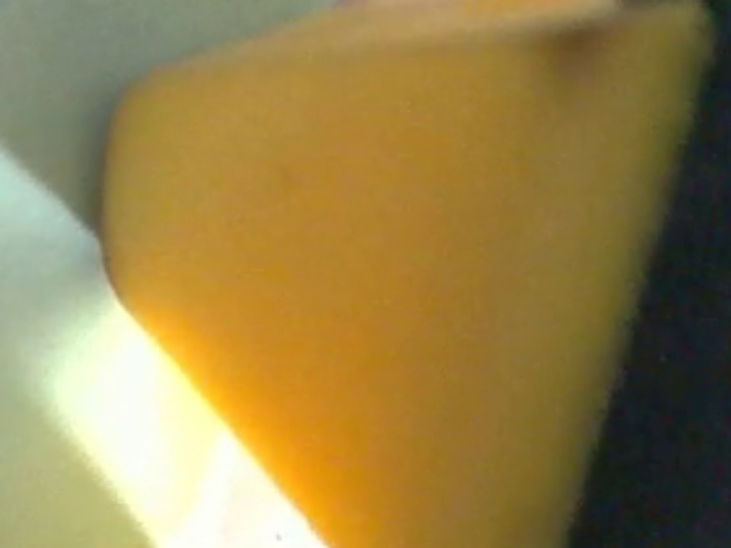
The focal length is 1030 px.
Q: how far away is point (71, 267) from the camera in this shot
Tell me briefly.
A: From the lens, point (71, 267) is about 7.1 centimeters away.
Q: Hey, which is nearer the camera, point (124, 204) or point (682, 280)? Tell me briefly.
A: Looking at point (124, 204) and point (682, 280), what sits nearer the lens is point (682, 280).
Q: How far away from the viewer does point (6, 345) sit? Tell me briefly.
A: In camera coordinates, point (6, 345) has a depth of 6.8 centimeters.
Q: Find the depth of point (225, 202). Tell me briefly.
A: Point (225, 202) is at a depth of 5.7 centimeters.
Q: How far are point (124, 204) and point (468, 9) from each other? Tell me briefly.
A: The distance separating point (124, 204) and point (468, 9) is roughly 2.6 centimeters.
